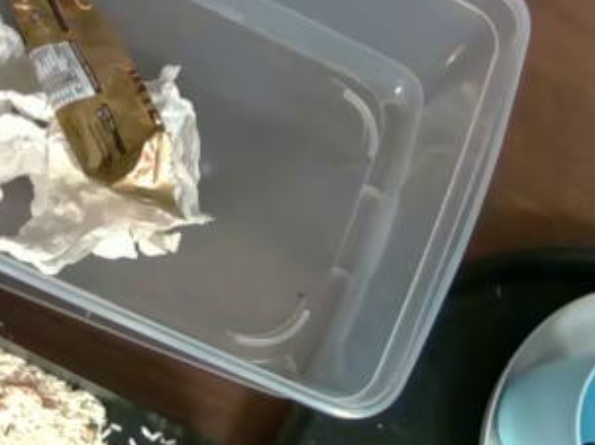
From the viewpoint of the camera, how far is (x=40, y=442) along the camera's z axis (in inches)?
10.67

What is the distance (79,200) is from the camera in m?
0.26

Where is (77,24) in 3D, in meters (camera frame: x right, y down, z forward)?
(-0.098, -0.088, 0.282)

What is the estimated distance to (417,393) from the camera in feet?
1.06

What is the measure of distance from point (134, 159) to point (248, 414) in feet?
0.44

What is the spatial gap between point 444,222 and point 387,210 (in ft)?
0.29

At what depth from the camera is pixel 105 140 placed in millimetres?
267

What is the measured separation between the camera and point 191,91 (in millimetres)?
334

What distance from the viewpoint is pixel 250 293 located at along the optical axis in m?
0.31

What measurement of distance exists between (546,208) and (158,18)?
0.787 feet

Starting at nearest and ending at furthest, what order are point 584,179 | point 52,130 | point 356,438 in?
1. point 52,130
2. point 356,438
3. point 584,179

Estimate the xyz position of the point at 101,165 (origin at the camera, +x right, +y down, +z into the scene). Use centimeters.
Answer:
(-8.2, -2.4, 26.4)

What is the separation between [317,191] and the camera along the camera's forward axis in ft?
1.10

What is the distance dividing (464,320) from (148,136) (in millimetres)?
187

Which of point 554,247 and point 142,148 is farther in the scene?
point 554,247

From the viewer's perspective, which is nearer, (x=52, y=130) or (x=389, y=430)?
(x=52, y=130)

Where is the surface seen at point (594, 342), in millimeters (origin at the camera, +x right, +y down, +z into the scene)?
(157, 64, 342)

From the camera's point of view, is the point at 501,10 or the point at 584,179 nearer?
the point at 501,10

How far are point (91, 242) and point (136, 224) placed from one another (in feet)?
0.07

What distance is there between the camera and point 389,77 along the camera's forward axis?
35.6 cm

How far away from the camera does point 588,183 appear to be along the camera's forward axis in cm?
38.1

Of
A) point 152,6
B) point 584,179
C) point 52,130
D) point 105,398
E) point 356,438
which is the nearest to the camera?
point 52,130

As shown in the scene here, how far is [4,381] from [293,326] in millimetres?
136
